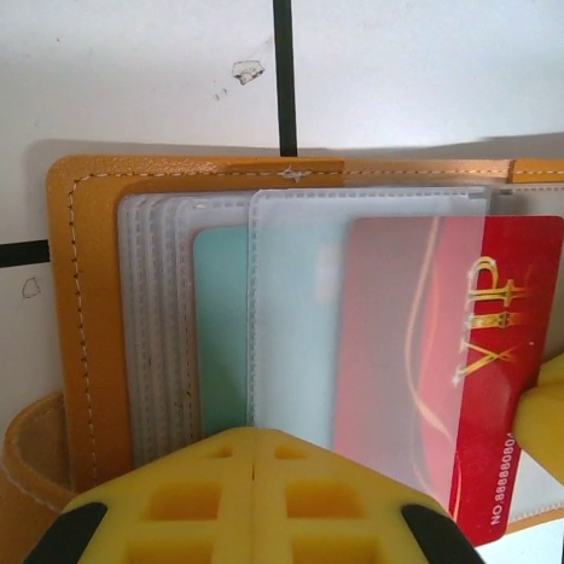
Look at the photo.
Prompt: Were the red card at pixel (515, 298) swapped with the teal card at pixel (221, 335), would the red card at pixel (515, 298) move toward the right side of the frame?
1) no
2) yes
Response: 1

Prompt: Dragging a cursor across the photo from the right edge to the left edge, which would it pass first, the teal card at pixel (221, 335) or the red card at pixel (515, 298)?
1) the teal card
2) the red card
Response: 2

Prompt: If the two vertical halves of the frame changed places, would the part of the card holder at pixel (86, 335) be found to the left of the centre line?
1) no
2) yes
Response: 1

